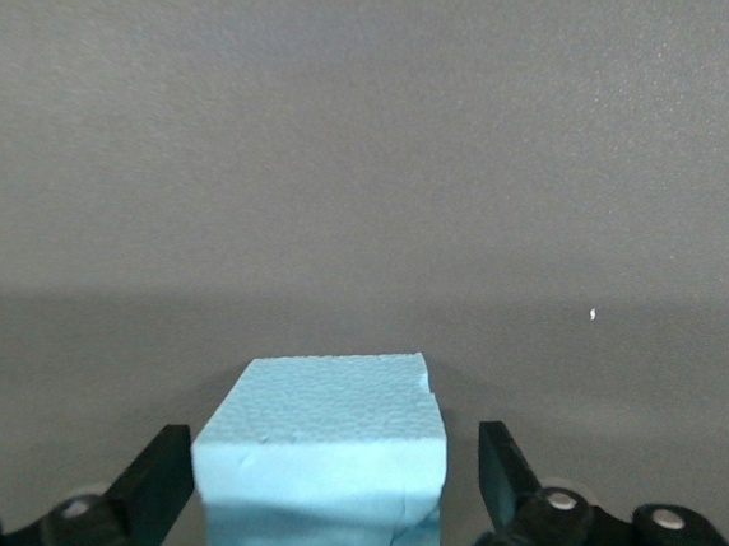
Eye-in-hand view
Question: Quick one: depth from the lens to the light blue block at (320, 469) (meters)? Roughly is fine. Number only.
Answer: 0.11

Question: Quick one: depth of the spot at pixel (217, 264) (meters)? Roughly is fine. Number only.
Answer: 0.17

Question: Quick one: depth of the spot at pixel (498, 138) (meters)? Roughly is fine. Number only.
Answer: 0.16

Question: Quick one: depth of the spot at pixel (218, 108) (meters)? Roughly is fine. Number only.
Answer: 0.16

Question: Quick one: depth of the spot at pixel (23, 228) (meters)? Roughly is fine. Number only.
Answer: 0.17

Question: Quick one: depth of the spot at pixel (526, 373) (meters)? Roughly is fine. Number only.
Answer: 0.17

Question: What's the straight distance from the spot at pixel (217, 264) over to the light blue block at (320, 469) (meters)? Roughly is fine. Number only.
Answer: 0.08

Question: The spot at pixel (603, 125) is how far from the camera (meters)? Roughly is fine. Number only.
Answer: 0.16

